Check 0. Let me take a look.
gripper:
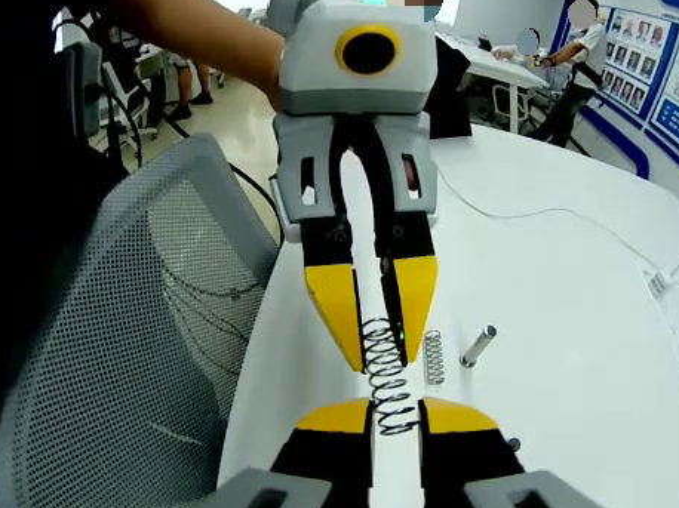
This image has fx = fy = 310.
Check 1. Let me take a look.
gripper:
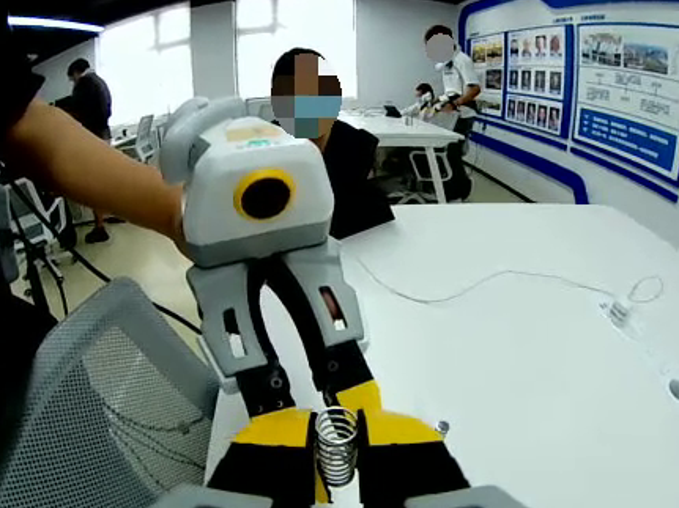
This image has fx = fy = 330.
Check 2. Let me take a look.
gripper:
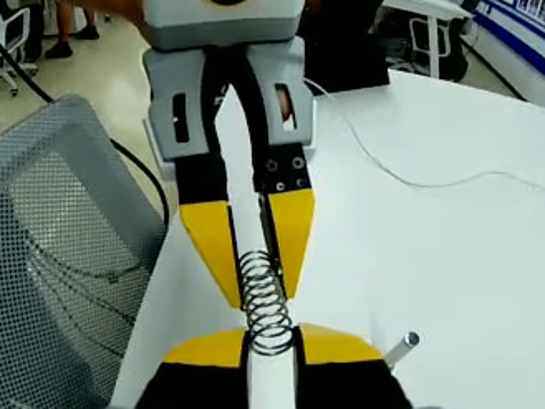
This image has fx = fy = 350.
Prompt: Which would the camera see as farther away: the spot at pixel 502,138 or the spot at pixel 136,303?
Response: the spot at pixel 502,138

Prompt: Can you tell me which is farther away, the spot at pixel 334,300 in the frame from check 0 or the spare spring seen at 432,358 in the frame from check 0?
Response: the spare spring seen at 432,358 in the frame from check 0

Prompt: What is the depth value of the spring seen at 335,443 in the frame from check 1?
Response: 0.108 m

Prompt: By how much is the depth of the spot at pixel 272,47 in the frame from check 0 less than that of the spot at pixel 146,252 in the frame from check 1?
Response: 2.131 m

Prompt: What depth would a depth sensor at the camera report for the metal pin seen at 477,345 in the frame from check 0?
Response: 0.241 m

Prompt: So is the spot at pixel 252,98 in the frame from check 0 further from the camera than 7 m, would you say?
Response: no

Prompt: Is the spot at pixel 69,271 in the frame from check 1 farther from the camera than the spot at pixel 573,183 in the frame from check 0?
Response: yes

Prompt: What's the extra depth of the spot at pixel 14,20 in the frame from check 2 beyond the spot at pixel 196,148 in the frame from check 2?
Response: 1.577 m

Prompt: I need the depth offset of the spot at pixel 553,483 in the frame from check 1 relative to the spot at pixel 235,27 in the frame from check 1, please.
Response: -3.467 m

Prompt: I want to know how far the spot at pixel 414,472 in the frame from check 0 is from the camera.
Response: 0.200 m

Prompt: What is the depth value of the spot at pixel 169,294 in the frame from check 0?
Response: 0.262 m

